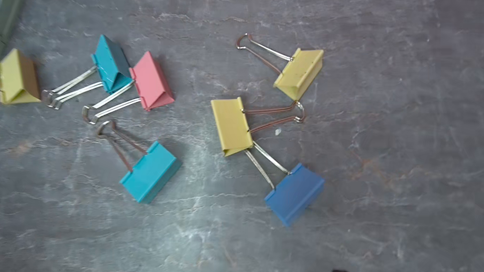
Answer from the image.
How much does the pink clip near [150, 82] measure along its longest side?
Options: 100 millimeters | 53 millimeters
Answer:
53 millimeters
How wide is the pink clip near [150, 82] from the gripper's point of view?
Options: 54 millimeters | 23 millimeters | 35 millimeters
Answer:
35 millimeters
